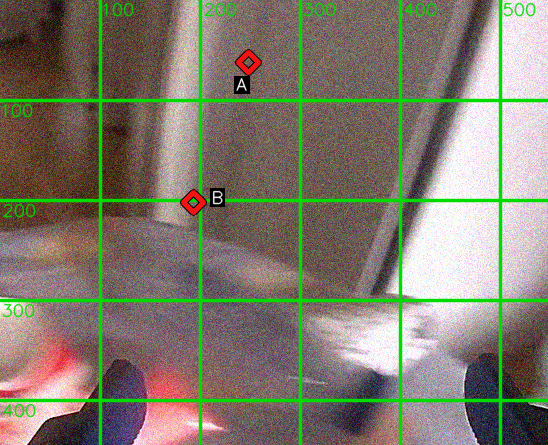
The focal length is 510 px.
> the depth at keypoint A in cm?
About 111 cm.
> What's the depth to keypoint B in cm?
About 127 cm.
